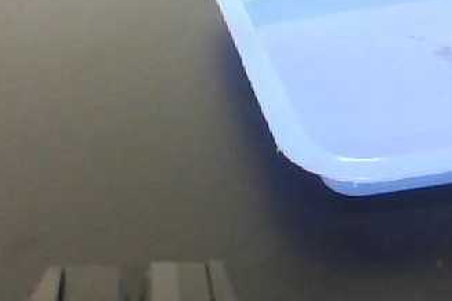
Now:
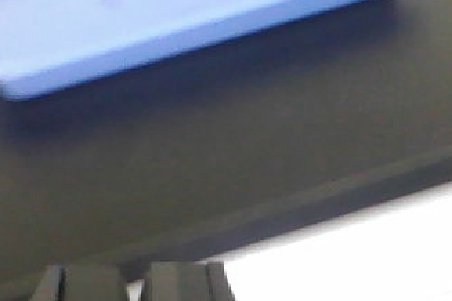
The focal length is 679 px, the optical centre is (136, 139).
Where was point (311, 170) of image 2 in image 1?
out of view
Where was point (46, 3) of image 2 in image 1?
[353, 44]
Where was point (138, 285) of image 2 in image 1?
out of view
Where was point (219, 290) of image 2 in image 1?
on the gripper
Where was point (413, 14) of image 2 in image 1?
out of view
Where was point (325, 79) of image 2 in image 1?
out of view
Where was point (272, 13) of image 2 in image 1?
out of view
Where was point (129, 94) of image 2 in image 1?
out of view
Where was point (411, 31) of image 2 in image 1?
out of view
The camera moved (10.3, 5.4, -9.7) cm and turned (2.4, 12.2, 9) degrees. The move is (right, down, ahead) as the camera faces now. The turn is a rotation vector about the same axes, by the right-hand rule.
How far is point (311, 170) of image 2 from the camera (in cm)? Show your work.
Same point in image 1: out of view, so can't triangulate
Depth ≈ 34.3 cm
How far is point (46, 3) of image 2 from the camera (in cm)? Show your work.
Same point in image 1: (353, 44)
Lens distortion: small
Without the rotation = (353, 44) rotated by (-2.4, -12.2, -9) degrees = (187, 56)
Disparity in x = 187 − 46 = 141 px
Pixels from centre = 187 − 136 = 51 px
Depth = (focal length × move right − pixels from centre × move ahead) ÷ disparity = (679 × 10.3 − 51 × (-9.7)) ÷ 141 = (6993.7 − (-494.7)) ÷ 141 = 7488.4 ÷ 141 = 53.1 cm
